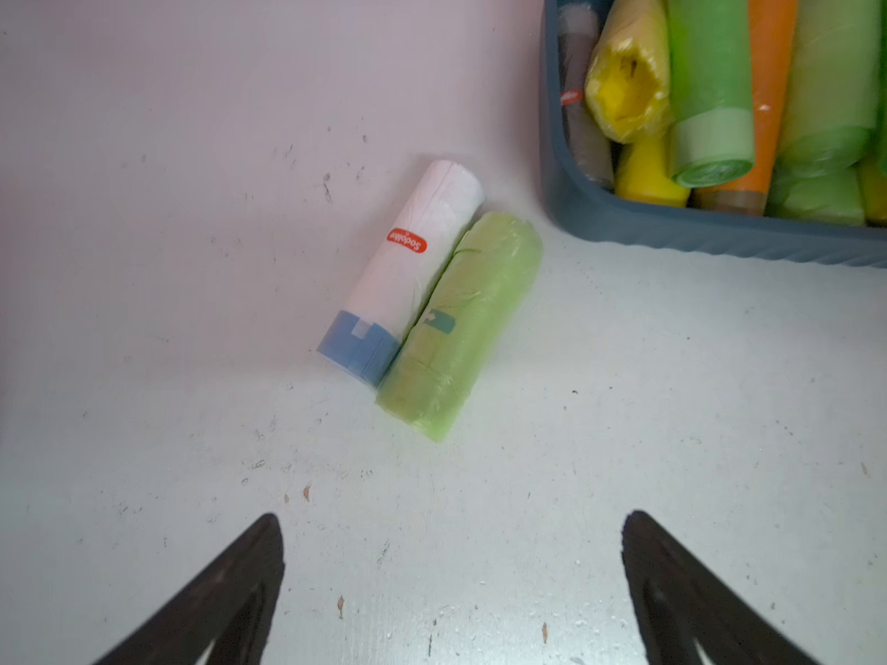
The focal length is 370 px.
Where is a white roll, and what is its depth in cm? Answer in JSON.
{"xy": [378, 315], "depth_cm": 21.8}
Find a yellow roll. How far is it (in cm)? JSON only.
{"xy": [626, 91], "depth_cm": 23.8}
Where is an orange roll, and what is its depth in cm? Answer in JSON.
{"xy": [740, 195], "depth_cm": 24.5}
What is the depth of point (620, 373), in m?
0.262
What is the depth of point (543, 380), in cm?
25.7
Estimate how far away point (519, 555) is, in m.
0.231
